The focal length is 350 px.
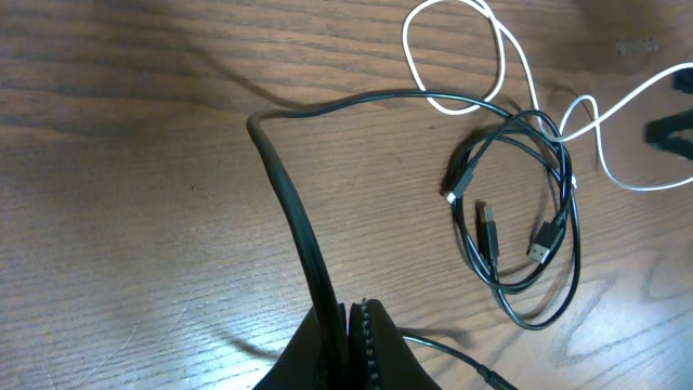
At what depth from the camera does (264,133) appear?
0.20 m

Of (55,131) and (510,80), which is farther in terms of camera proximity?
(510,80)

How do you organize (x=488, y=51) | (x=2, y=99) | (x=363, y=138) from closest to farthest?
(x=2, y=99), (x=363, y=138), (x=488, y=51)

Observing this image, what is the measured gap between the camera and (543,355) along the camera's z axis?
289 mm

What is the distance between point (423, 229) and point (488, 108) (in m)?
0.11

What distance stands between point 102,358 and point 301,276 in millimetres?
105

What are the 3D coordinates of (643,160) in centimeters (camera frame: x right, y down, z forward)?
(31.5, -3.7, 37.2)

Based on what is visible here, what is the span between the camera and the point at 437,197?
0.842 feet

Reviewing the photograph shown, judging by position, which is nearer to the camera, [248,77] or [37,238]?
[37,238]

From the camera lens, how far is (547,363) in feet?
0.95

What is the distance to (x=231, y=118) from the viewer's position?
20.1 centimetres

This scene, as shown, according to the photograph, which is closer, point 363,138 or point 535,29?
point 363,138

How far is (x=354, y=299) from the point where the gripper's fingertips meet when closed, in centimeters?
13.3

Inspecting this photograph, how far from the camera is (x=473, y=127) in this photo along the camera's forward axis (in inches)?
10.87

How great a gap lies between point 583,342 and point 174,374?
32.9cm

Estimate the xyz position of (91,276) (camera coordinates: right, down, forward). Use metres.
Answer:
(-0.125, 0.039, 0.168)

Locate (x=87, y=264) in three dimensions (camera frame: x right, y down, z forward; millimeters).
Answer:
(-127, 33, 168)

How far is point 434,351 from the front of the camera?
246 mm

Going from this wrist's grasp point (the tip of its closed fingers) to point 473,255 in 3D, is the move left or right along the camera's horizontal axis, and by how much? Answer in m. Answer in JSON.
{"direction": "right", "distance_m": 0.093}

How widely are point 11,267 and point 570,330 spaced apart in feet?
1.27

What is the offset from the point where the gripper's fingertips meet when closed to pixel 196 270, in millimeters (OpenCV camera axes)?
(-81, 6, 92)

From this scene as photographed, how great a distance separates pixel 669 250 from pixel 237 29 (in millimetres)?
477

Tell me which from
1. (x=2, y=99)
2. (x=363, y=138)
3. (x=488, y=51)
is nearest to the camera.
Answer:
(x=2, y=99)

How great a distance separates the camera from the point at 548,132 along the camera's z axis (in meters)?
0.31

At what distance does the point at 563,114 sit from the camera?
323 millimetres

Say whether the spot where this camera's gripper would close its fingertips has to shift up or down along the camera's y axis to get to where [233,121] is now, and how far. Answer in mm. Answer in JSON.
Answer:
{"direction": "up", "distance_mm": 76}

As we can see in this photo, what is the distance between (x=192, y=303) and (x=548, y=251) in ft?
0.88
